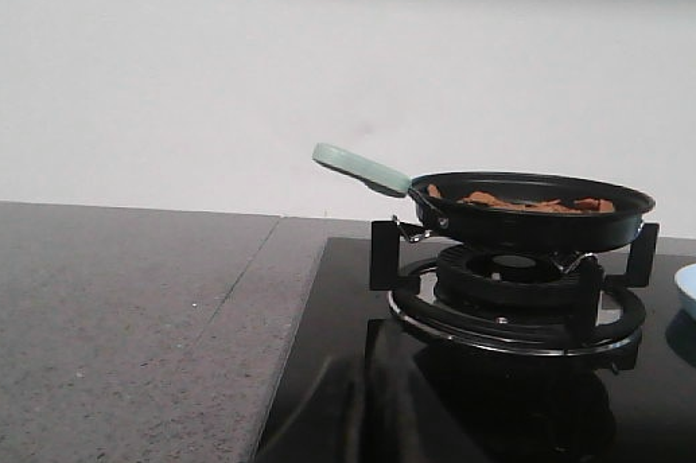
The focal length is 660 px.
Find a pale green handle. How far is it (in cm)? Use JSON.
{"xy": [385, 181], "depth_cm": 38.7}
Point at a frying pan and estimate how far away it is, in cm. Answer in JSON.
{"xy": [524, 232], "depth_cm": 38.7}
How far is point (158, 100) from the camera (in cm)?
71.1
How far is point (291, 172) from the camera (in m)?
0.733
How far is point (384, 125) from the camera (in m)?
0.715
